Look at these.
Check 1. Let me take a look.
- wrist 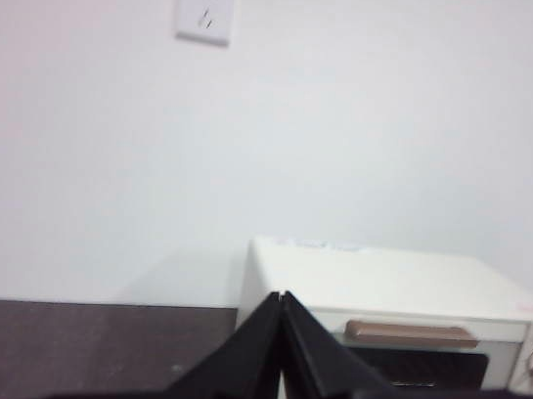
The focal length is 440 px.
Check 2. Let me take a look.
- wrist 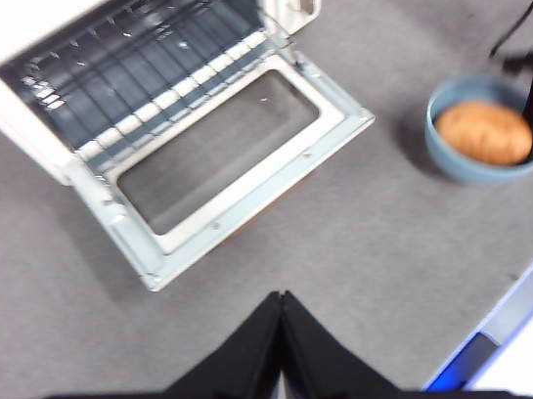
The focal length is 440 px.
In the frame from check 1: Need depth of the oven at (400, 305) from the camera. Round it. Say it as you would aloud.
nineteen inches

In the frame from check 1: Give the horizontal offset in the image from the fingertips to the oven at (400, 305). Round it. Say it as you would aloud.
right: five inches

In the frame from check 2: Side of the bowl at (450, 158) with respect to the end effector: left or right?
right

